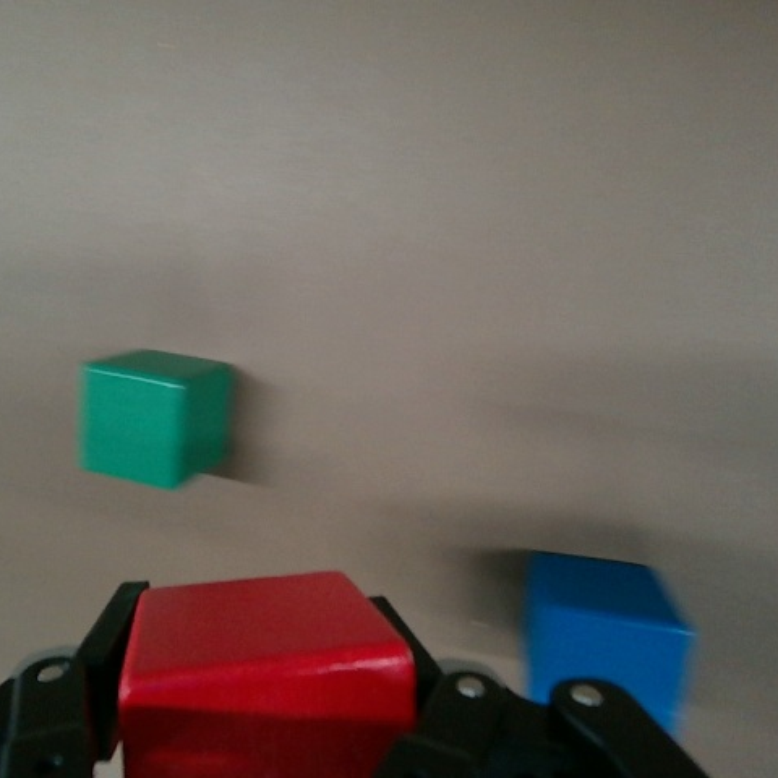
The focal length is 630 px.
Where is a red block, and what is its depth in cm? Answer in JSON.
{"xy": [261, 676], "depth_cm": 10.9}
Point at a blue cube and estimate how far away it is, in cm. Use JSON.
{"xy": [603, 623], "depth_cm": 22.5}
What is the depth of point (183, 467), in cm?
26.6
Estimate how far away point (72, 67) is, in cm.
29.7
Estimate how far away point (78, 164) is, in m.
0.305
